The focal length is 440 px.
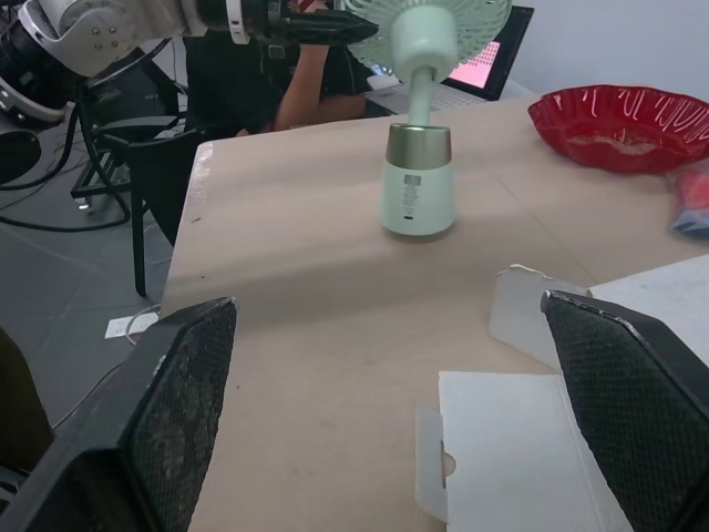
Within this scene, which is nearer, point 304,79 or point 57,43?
point 57,43

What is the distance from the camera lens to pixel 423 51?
0.319m

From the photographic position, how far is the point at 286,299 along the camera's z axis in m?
0.392

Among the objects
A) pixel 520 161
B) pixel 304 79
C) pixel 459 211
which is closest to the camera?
pixel 459 211

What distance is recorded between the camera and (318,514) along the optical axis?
247 millimetres

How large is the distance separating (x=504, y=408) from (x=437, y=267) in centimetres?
15.4

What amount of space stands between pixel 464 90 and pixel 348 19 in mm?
830

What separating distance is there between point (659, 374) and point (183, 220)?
0.523 meters

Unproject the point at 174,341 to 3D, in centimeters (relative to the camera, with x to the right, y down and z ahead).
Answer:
(-3.1, 1.2, 7.3)

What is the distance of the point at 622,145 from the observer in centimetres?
57.5

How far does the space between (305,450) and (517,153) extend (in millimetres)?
480

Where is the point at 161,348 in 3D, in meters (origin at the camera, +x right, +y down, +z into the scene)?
(-0.032, 0.013, 0.071)

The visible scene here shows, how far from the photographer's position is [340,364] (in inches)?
12.99

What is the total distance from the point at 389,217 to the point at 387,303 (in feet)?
0.296

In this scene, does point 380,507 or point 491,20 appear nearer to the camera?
point 380,507

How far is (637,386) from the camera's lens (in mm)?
69

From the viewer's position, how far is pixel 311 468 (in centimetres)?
26.9

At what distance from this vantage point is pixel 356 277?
1.340 ft

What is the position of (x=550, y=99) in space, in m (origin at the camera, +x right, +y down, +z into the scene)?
(0.276, -0.240, 0.620)

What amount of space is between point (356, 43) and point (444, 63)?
7.3 cm

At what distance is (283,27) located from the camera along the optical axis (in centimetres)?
32.3

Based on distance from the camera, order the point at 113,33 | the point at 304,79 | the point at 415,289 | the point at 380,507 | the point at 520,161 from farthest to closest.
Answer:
the point at 304,79 → the point at 520,161 → the point at 415,289 → the point at 113,33 → the point at 380,507

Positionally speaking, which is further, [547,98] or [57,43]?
[547,98]
